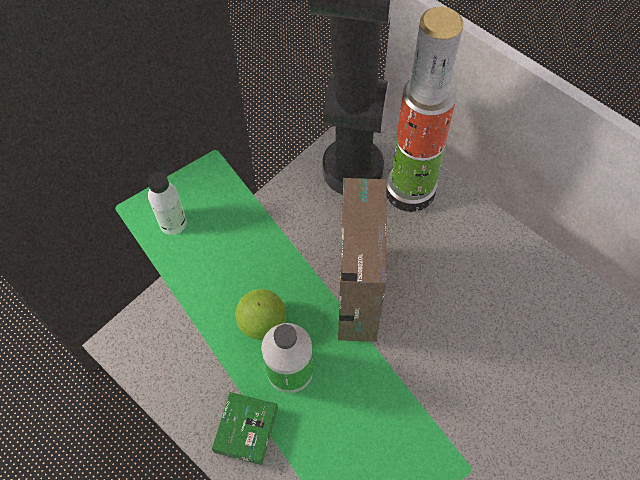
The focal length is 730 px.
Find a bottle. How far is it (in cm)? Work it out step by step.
Pixel: (288, 357)
Edge pixels: (263, 358), (312, 358)
Size in the image = 312 − 263 = 49 px
True size ≈ 6.6 cm
Distance from the camera = focal length × true size ÷ size in the image = 730 × 6.6 ÷ 49 = 98.3 cm
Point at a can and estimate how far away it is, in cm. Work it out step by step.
Pixel: (424, 124)
Edge pixels: (400, 115), (450, 122)
Size in the image = √((450 − 400)² + (122 − 115)²) = 50 px
True size ≈ 7.0 cm
Distance from the camera = focal length × true size ÷ size in the image = 730 × 7.0 ÷ 50 = 102.2 cm
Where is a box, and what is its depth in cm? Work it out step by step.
Pixel: (245, 428)
Edge pixels: (236, 458), (253, 398)
Size in the image = √((253 − 236)² + (458 − 398)²) = 62 px
True size ≈ 8.4 cm
Distance from the camera = focal length × true size ÷ size in the image = 730 × 8.4 ÷ 62 = 98.9 cm
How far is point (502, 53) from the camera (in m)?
1.100
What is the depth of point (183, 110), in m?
1.541
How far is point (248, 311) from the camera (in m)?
1.056
